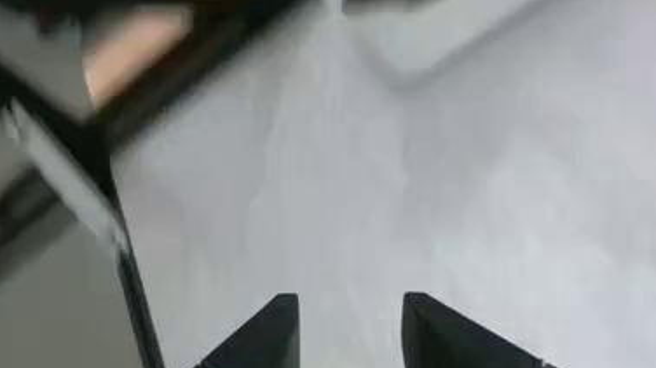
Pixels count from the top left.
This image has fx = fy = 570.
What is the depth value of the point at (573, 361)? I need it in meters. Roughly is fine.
0.29 m
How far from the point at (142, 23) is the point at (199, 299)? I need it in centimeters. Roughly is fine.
36 cm
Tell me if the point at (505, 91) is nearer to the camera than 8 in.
No
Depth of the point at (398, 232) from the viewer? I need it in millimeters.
370 mm
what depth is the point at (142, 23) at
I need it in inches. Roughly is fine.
25 in
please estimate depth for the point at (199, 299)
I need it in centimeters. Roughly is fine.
42 cm
